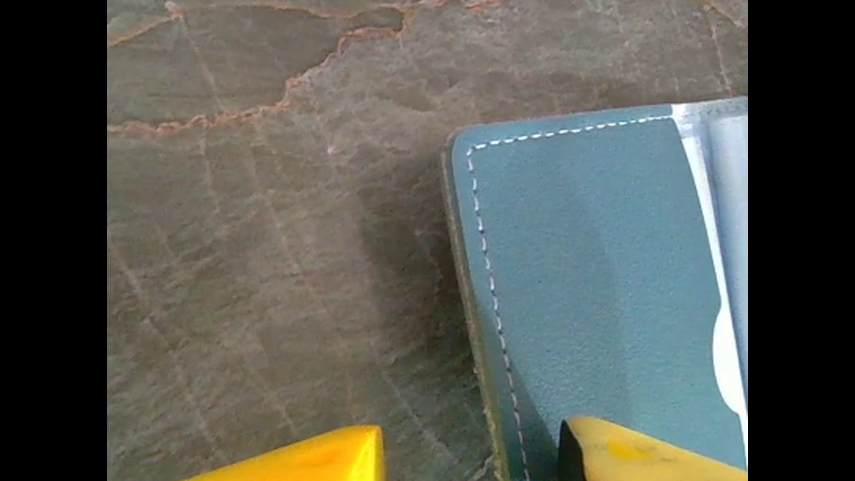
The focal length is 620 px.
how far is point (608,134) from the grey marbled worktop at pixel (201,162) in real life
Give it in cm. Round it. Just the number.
7
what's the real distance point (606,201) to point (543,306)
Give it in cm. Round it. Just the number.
2
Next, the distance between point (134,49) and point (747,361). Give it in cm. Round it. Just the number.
13
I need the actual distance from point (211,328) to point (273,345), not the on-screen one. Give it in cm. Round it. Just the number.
1
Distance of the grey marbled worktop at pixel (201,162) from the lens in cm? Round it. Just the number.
9
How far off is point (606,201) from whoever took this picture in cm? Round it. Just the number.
11
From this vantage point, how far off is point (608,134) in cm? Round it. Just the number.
11
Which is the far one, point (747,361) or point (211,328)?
point (747,361)
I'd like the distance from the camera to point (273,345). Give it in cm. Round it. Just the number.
10
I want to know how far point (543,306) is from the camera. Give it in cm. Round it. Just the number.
10
